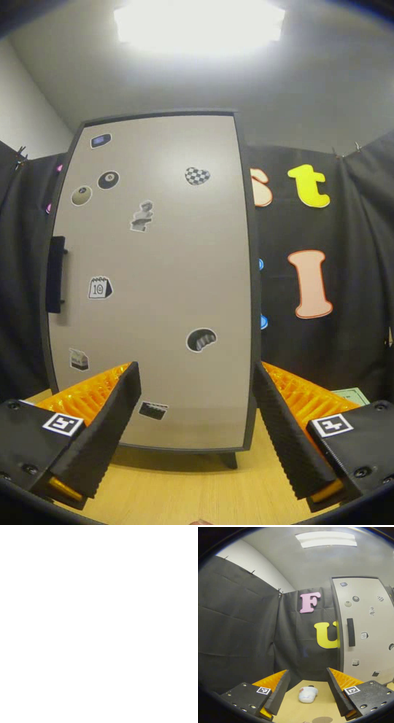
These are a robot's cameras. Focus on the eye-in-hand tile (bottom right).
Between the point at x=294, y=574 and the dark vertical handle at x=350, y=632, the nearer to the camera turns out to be the dark vertical handle at x=350, y=632.
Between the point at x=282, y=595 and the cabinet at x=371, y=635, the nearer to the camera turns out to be the cabinet at x=371, y=635.
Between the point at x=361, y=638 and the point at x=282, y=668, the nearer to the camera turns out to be the point at x=361, y=638.
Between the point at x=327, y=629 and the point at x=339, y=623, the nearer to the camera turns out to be the point at x=339, y=623.
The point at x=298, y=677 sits 84.5 centimetres from the camera.
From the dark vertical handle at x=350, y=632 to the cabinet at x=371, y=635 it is 12.6 centimetres.
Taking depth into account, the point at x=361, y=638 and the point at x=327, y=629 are 57.0 centimetres apart.
